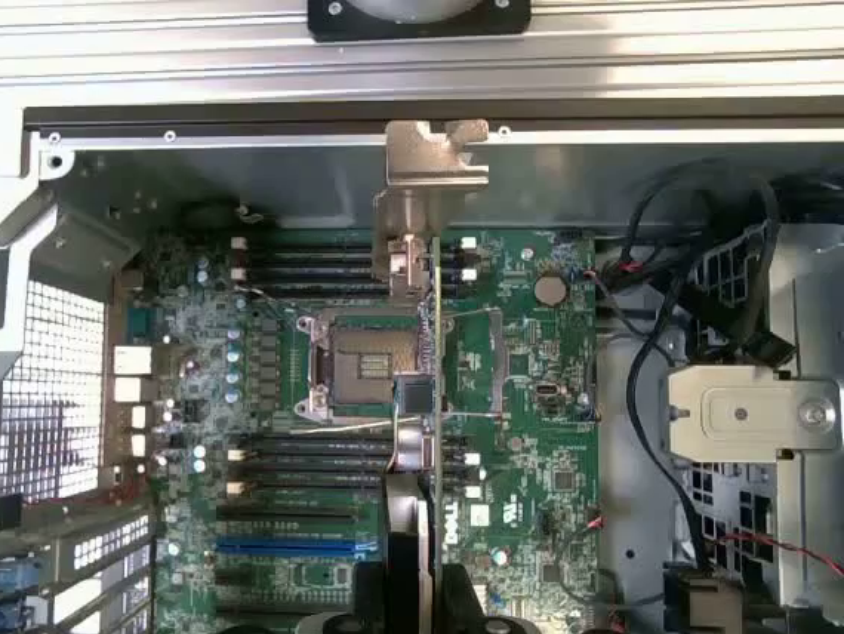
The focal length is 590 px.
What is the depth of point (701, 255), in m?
0.343
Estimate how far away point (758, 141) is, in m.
0.222
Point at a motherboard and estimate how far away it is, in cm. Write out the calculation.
Position in the image: (286, 348)
Opposite edges: (150, 445), (596, 430)
Span in pixels = √((596 − 150)² + (445 − 430)²) = 446 px
Physical span ≈ 28.4 cm
Distance = focal length × physical span / span in pixels = 590 × 28.4 / 446 = 37.6 cm
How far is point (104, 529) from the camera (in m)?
0.314
